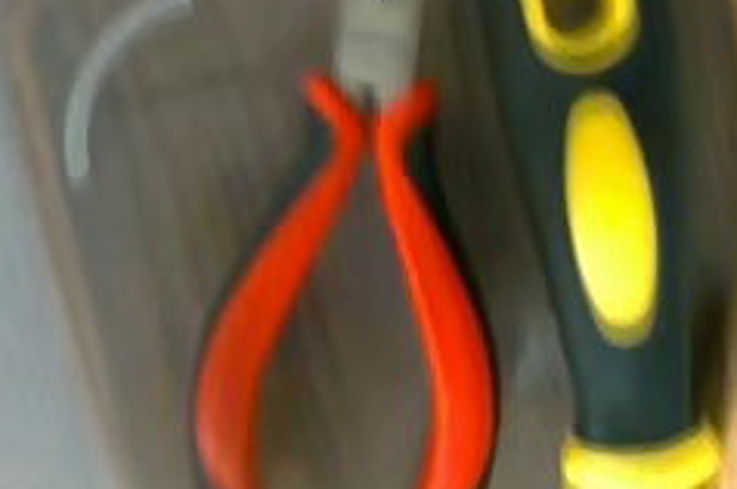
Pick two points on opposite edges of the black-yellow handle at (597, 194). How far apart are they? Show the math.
Actual span ≈ 2.4 cm
Endpoints: (524, 206), (683, 182)
Apparent span = √((683 - 524)² + (206 - 182)²) = 161 px
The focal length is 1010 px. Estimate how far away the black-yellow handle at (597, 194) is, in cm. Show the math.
Distance from the camera = focal length · actual span / apparent span = 1010 · 2.4 / 161 = 15.1 cm
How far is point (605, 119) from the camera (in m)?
0.147
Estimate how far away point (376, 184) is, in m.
0.179
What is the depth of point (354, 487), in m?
0.188
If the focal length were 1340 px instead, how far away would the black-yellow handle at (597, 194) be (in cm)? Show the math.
Distance from the camera = focal length · actual span / apparent span = 1340 · 2.4 / 161 = 20.0 cm
